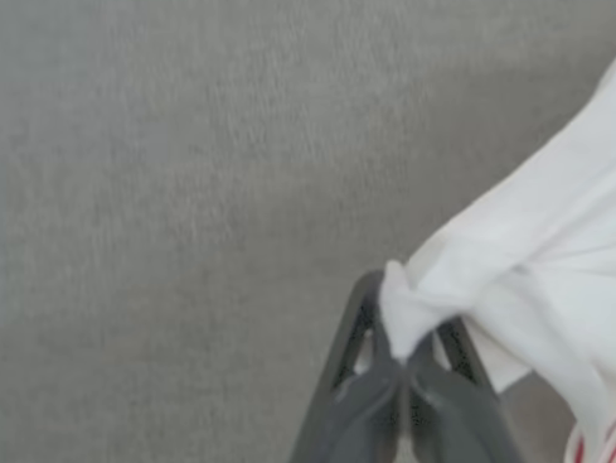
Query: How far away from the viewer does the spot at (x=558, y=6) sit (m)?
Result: 0.241 meters.
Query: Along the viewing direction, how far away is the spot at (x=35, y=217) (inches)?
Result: 9.9 inches.
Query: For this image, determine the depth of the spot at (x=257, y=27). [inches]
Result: 10.2 inches.
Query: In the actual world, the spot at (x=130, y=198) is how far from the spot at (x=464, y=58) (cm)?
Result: 14.0 centimeters.
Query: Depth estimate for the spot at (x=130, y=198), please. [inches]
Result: 9.7 inches.
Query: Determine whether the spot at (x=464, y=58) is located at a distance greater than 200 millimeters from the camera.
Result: Yes.
